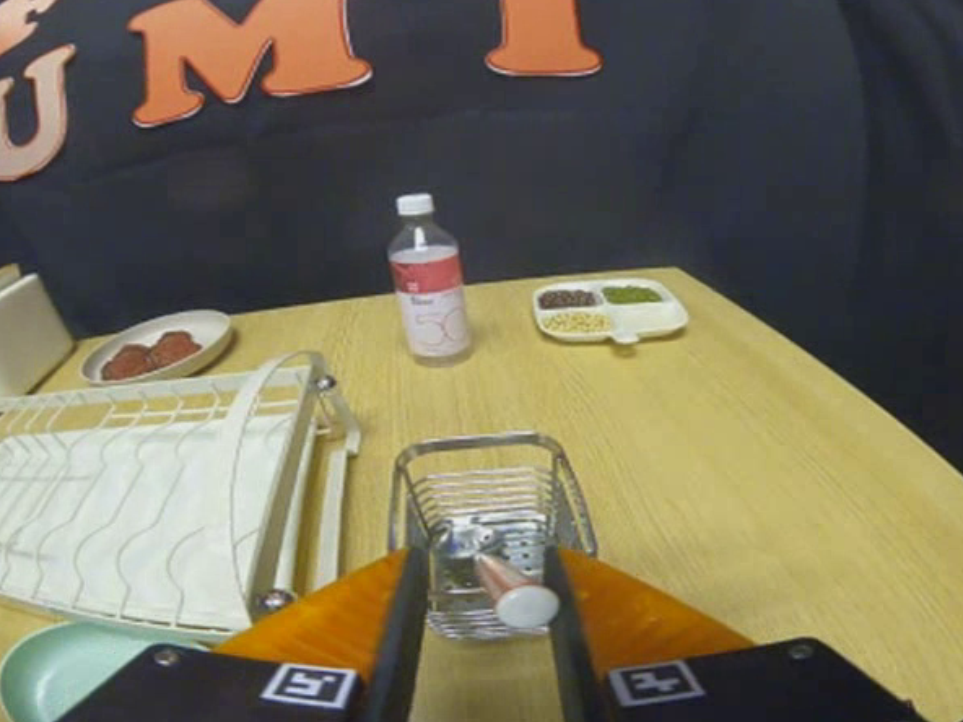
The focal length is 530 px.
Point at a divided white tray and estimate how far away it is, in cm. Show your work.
Position in the image: (610, 309)
Opposite edges: (532, 312), (687, 312)
Size in the image = 687 - 532 = 155 px
True size ≈ 16.3 cm
Distance = focal length * true size / size in the image = 530 * 16.3 / 155 = 55.7 cm
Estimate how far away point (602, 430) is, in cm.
38.8
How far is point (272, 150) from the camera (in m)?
0.589
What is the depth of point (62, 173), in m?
0.560
